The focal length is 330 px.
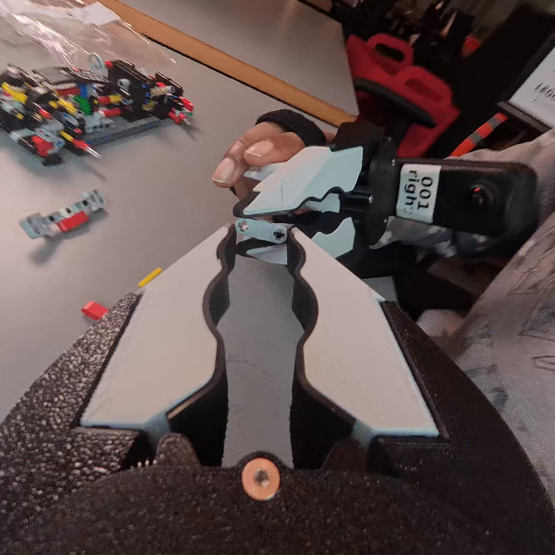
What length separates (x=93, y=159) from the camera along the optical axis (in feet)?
1.040

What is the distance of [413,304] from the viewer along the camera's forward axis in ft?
1.295

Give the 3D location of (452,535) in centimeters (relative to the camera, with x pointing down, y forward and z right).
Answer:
(3.5, 4.9, 2.4)

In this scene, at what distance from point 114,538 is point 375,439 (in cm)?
4.5

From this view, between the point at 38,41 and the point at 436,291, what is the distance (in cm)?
57.6

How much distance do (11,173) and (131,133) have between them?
13.9cm

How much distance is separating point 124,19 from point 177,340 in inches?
27.65

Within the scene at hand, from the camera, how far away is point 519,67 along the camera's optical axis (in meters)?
0.943

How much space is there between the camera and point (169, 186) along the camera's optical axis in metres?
0.338

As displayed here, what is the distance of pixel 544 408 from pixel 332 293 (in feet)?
0.559

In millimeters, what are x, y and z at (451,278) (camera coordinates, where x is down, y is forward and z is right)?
(0, 476, 239)

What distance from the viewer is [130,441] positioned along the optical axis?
6.0 centimetres

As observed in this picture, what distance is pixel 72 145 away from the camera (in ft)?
1.040

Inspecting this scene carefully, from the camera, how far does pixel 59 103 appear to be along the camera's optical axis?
0.304 meters

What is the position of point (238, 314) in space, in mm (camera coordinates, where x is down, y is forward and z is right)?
(29, 272, -33)

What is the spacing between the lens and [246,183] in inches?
8.53

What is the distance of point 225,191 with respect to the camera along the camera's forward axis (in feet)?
1.215

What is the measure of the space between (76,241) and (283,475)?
26.2 cm
